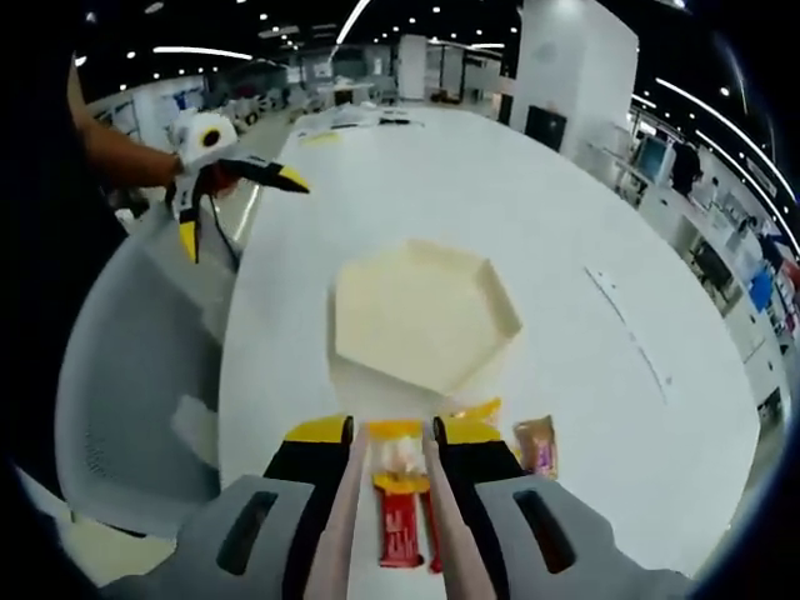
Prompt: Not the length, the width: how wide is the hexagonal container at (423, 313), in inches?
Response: Close to 8.3 inches.

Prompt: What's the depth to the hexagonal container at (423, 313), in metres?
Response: Depth: 0.314 metres.

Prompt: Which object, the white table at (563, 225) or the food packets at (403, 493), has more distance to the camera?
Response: I think the white table.

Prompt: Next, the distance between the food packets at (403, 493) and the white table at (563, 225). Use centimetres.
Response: Roughly 57.3 centimetres.

